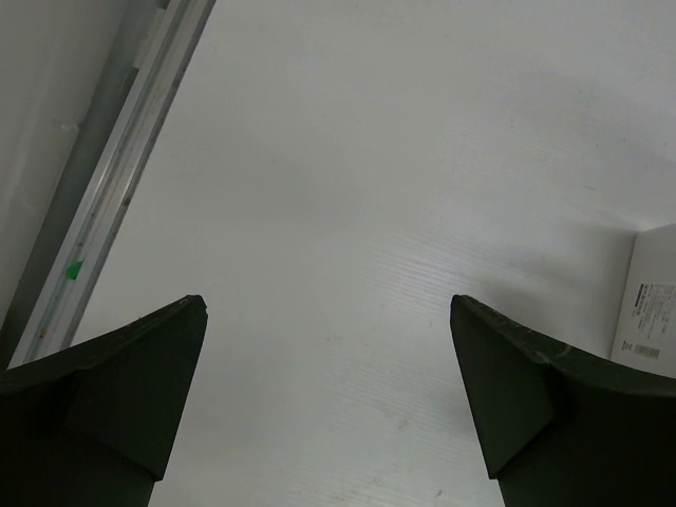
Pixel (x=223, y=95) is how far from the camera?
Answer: roughly 376 millimeters
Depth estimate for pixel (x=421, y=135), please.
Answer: roughly 389 millimeters
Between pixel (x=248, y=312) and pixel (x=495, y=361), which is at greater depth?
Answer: pixel (x=248, y=312)
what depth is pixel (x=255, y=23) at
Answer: roughly 388 millimeters
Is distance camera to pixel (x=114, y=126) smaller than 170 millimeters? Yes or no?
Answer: no
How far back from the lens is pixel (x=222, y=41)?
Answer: roughly 383 millimeters
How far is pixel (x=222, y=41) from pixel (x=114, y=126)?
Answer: roughly 129 millimeters
